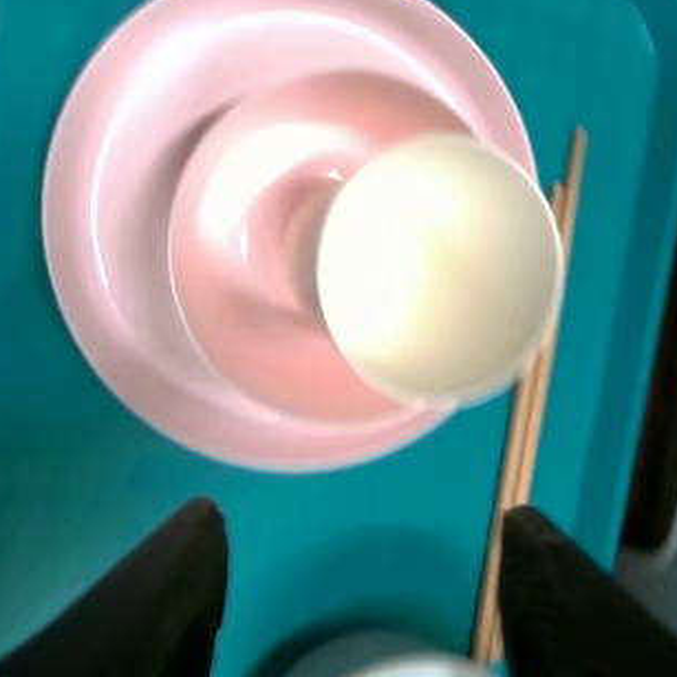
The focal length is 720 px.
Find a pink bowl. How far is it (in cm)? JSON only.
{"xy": [292, 140], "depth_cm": 26.8}
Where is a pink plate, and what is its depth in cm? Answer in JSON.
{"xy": [267, 23], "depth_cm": 26.2}
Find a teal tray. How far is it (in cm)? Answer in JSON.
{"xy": [18, 479], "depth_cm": 25.6}
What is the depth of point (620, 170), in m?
0.326
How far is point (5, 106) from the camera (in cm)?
24.7
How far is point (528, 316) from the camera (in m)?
0.212
